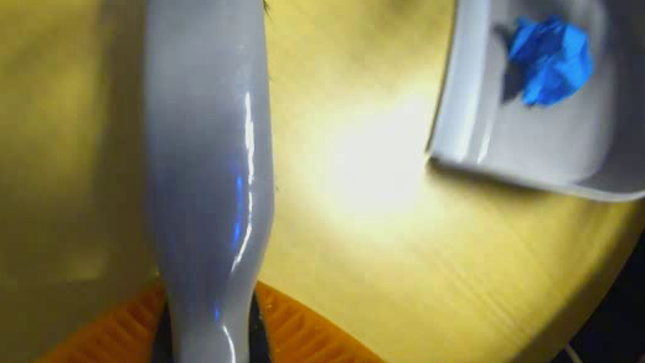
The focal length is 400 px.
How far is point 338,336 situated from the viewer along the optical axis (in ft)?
0.360

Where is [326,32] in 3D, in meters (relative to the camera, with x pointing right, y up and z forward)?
(0.005, 0.078, 0.172)

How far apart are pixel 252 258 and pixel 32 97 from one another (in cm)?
12.1

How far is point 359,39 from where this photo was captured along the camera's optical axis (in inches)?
6.97

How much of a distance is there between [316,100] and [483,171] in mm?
98

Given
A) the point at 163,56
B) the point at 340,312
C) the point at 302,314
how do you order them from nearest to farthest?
1. the point at 163,56
2. the point at 302,314
3. the point at 340,312

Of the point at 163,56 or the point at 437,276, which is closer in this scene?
the point at 163,56

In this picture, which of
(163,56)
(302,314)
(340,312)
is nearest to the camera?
(163,56)

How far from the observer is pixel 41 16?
12.3 cm

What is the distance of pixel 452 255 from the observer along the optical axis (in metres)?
0.198

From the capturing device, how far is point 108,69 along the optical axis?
13.5 centimetres

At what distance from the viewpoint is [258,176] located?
0.090m

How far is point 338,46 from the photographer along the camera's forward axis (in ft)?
0.572

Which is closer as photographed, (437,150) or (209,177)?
(209,177)

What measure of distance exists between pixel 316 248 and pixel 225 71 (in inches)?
4.44

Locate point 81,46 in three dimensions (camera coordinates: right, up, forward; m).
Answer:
(-0.098, 0.062, 0.130)

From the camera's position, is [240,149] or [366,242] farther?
[366,242]

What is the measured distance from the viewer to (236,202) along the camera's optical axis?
0.087 m

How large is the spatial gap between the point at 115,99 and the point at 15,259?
3.70 inches

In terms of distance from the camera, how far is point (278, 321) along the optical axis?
11.5cm

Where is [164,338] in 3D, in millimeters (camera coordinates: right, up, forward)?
(-40, -52, 97)

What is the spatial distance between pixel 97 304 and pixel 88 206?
1.97 inches

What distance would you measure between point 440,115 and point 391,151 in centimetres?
3.4
